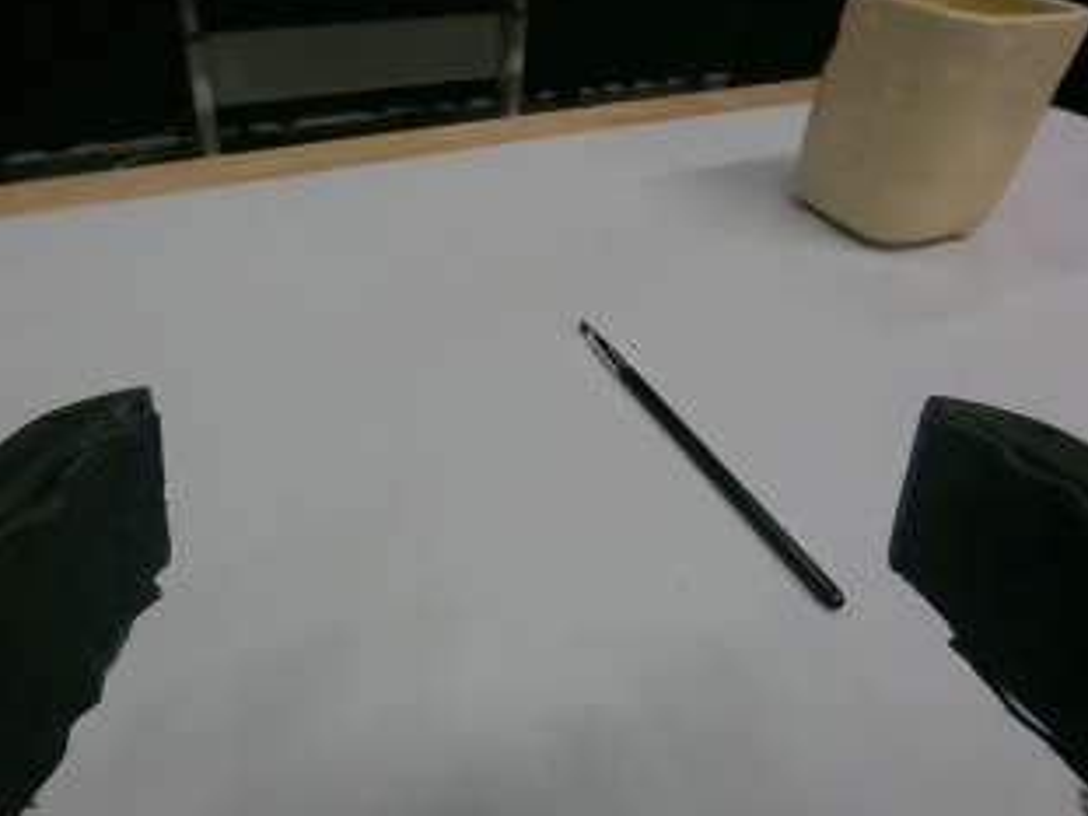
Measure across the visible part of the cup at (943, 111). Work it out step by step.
True span ≈ 10.0 cm
Endpoints: (823, 72), (1029, 140)
Apparent span = √((1029 − 823)² + (140 − 72)²) = 217 px
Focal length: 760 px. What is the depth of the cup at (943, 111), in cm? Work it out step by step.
Distance = focal length × true span ÷ apparent span = 760 × 10.0 ÷ 217 = 35.0 cm
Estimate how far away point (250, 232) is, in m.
0.37
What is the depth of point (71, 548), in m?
0.07
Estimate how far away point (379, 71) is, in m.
1.76
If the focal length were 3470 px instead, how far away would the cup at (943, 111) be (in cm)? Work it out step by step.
Distance = focal length × true span ÷ apparent span = 3470 × 10.0 ÷ 217 = 159.9 cm
